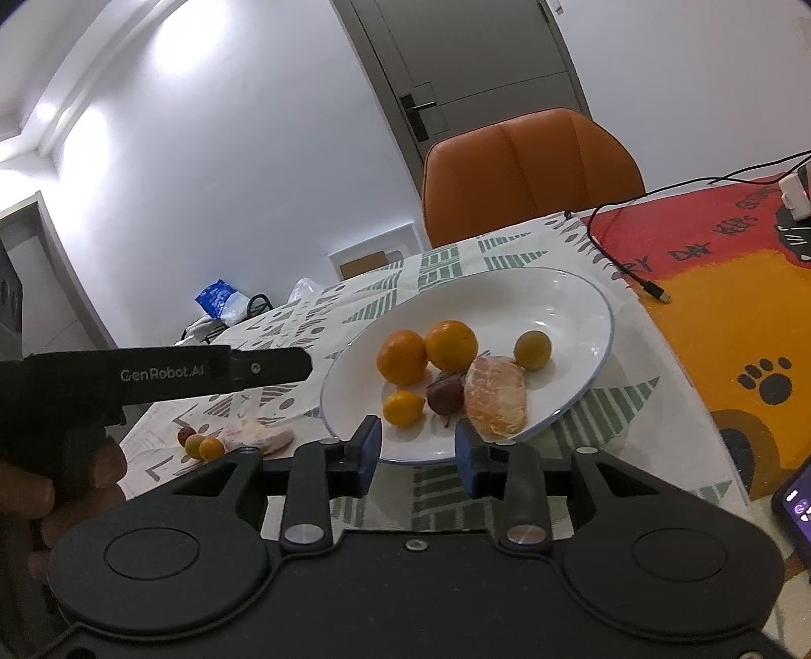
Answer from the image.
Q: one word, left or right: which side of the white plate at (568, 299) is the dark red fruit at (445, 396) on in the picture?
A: Left.
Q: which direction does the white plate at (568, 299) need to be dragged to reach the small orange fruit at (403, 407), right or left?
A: Left.
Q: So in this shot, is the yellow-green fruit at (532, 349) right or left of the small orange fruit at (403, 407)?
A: Right.
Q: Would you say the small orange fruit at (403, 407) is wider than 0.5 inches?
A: Yes.
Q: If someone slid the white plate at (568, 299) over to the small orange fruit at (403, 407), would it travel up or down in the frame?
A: Down.
